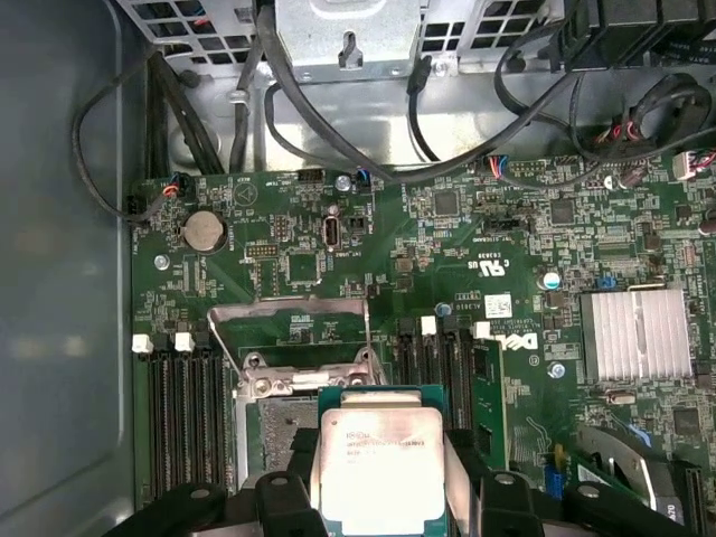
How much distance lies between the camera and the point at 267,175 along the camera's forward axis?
0.229 meters

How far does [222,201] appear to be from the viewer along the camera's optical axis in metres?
0.228

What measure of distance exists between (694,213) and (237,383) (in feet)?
0.799

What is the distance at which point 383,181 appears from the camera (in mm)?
227

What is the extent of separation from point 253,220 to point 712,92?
0.772ft

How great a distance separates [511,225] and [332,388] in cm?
11.9

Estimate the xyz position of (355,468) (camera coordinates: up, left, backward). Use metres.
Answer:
(-0.067, 0.000, -0.153)

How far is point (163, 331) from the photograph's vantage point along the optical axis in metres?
0.224

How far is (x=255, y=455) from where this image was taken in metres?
0.216

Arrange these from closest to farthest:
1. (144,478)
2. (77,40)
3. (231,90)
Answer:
(77,40) → (144,478) → (231,90)

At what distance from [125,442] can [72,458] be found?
0.124ft

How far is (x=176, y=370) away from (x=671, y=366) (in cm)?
23.7

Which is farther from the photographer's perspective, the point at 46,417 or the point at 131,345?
the point at 131,345

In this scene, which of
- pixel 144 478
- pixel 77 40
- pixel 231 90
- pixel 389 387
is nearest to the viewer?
pixel 389 387

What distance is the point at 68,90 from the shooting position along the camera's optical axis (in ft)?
0.617

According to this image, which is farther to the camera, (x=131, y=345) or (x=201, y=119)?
(x=201, y=119)

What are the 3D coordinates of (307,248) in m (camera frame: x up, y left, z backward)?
(0.012, 0.024, -0.225)

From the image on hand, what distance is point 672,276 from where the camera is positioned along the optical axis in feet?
0.717

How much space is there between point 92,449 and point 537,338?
21.1 cm

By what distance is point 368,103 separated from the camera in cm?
24.4

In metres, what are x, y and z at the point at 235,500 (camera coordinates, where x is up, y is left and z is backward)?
(-0.055, 0.029, -0.107)

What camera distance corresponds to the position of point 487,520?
9.2 centimetres
